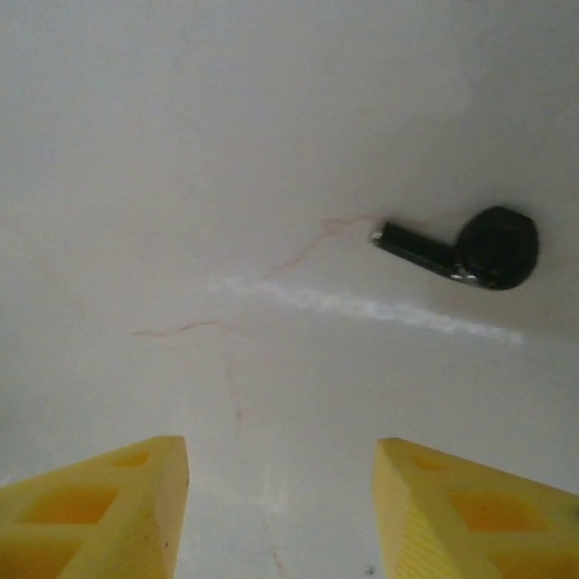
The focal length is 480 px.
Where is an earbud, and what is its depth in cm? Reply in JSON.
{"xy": [460, 251], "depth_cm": 9.8}
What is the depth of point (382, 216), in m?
0.11
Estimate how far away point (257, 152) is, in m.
0.11
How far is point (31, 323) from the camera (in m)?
0.18
